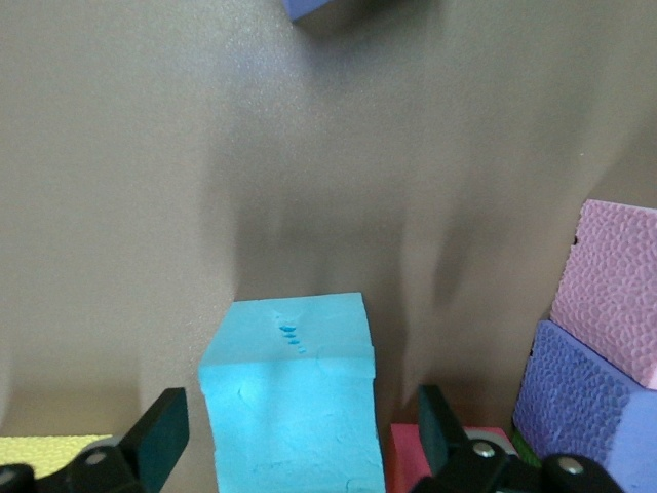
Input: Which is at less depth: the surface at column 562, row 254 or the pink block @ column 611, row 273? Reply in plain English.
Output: Pretty sure it's the pink block @ column 611, row 273.
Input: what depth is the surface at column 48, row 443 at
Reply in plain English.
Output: The surface at column 48, row 443 sits about 20.1 cm away.
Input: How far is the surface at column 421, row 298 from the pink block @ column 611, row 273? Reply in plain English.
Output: That's roughly 7.7 cm.
